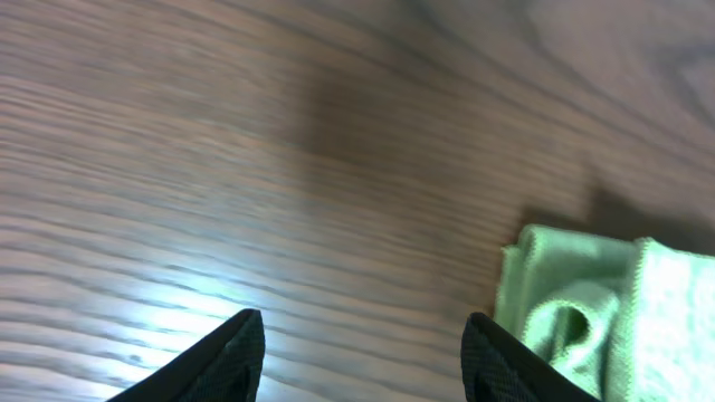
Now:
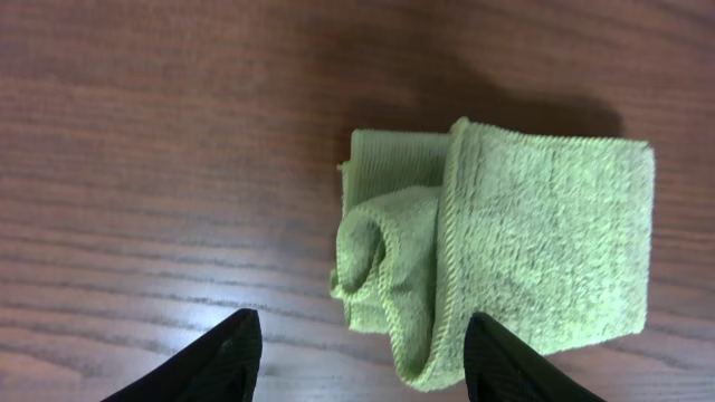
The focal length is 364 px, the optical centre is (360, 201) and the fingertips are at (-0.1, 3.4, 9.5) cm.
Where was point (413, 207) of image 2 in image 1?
[605, 300]
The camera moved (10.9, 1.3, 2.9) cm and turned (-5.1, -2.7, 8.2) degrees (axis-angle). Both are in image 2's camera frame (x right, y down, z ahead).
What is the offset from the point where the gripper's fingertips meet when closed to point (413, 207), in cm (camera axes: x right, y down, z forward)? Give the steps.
Match in image 1: (605, 300)
Lens distortion: small
With the camera's turn undone = (605, 300) rotated by (5.1, 2.7, -8.2) degrees = (636, 231)
Disparity in x = 636 - 413 = 223 px
Pixels from centre = 636 - 360 = 276 px
Depth = (focal length * move right - pixels from centre * move ahead) / disparity = (364 * 10.9 - 276 * 2.9) / 223 = (3967.6 - 800.4) / 223 = 3167.2 / 223 = 14.2 cm
Right of the camera = (x - centre x) * depth / focal length = (413 - 360) * 14.2 / 364 = 2.1 cm
Down from the camera = (y - centre y) * depth / focal length = (207 - 201) * 14.2 / 364 = 0.2 cm
From the fingertips = (right, down, depth) - fingertips = (2.1, 0.2, 14.2) - (-0.1, 3.4, 9.5) = (2.2, -3.2, 4.7) cm
If I closed now, would that point be between the fingertips? no
